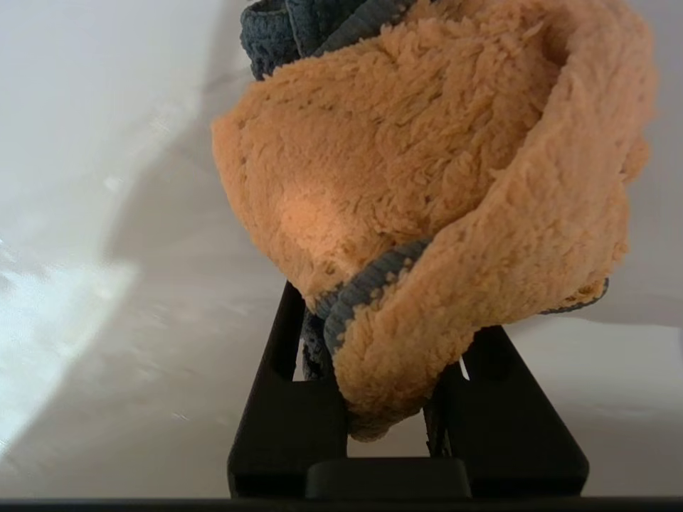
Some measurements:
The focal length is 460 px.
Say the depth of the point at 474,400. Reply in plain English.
From the lens, the point at 474,400 is about 7.9 cm away.
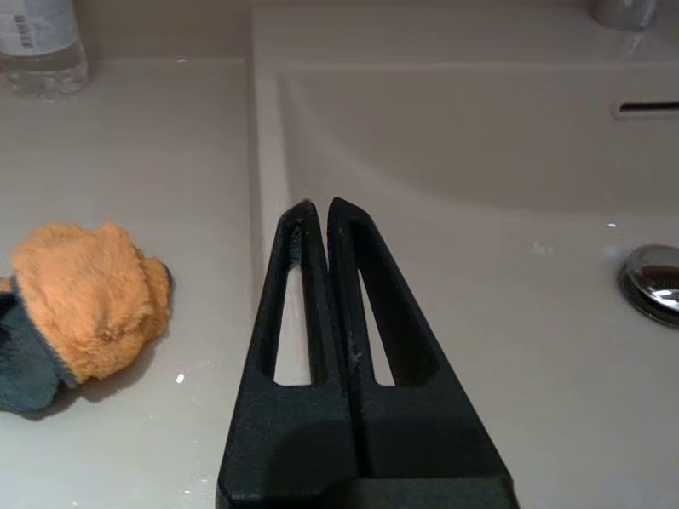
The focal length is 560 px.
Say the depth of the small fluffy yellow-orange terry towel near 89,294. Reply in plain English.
From the lens, the small fluffy yellow-orange terry towel near 89,294 is about 23.9 cm away.
